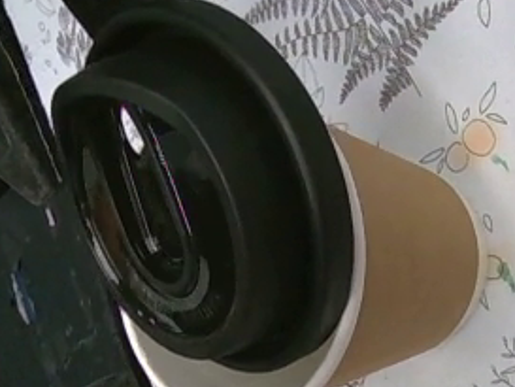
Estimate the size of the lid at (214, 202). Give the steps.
True span ≈ 8.2 cm
Edges: (147, 9), (273, 368)
Span in pixels = √((273 - 147)² + (368 - 9)²) = 380 px
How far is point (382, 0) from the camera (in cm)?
26.7
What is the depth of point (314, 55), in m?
0.29
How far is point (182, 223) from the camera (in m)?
0.15
